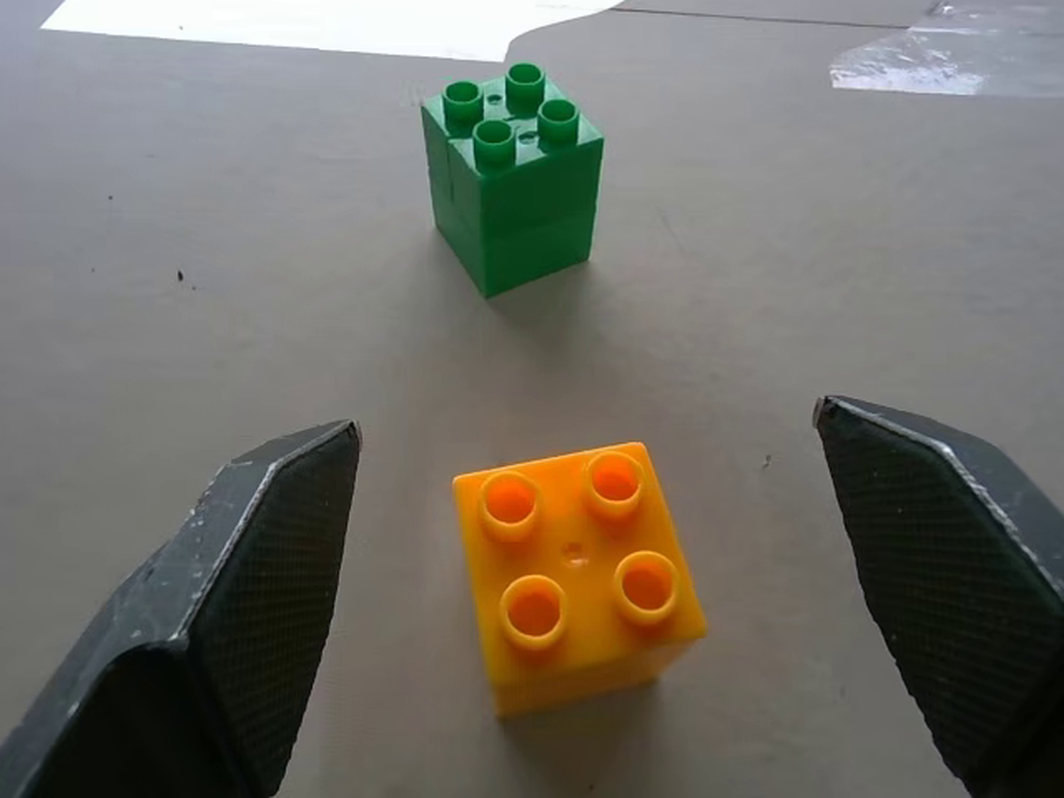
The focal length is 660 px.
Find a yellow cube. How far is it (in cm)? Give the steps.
Pixel: (576, 572)
Edge pixels: (473, 598), (683, 556)
Span in pixels = √((683 − 473)² + (598 − 556)²) = 214 px
True span ≈ 2.8 cm
Depth = focal length × true span ÷ span in pixels = 660 × 2.8 ÷ 214 = 8.6 cm
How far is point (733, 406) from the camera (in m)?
0.134
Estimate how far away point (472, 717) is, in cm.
10.2
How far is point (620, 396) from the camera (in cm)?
13.5
